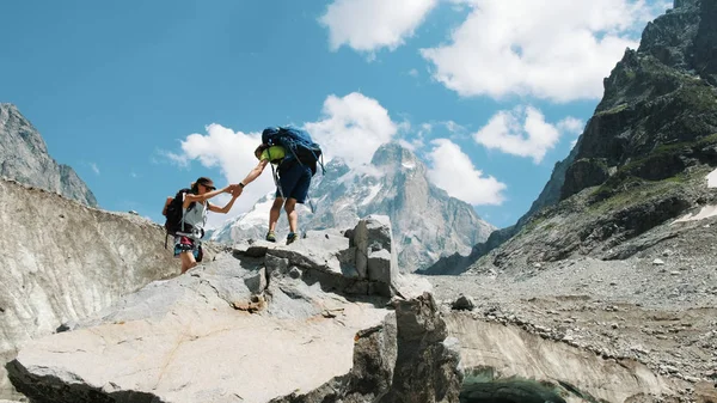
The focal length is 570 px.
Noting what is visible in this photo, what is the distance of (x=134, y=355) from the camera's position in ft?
23.2

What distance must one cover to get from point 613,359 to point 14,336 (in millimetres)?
17461

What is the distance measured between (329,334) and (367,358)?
2.42ft

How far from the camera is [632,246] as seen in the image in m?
65.3

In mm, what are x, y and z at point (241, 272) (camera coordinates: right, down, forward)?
(-1914, 1158, 9359)

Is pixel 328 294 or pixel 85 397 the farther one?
pixel 328 294

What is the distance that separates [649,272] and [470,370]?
127 feet

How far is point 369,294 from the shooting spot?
9.94 m

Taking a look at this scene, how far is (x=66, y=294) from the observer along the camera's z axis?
13570mm

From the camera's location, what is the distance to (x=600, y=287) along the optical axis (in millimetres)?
45000

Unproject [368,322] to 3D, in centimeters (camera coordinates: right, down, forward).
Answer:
(16, 190, 898)

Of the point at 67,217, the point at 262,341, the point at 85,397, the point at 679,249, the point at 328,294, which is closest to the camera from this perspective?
the point at 85,397

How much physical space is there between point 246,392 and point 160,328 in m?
1.80

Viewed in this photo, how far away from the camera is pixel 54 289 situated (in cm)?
1335

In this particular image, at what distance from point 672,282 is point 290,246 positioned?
39.5 meters

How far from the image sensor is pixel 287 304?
8898 mm

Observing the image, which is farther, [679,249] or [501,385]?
[679,249]

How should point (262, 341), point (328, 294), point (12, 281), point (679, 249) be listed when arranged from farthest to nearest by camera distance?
1. point (679, 249)
2. point (12, 281)
3. point (328, 294)
4. point (262, 341)

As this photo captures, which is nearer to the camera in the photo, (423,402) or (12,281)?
(423,402)

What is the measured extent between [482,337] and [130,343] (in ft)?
41.1

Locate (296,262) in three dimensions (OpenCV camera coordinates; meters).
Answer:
(-1.03, 1.02, 9.58)

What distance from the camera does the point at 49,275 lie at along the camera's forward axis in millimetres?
13484

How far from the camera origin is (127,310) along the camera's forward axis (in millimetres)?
7879
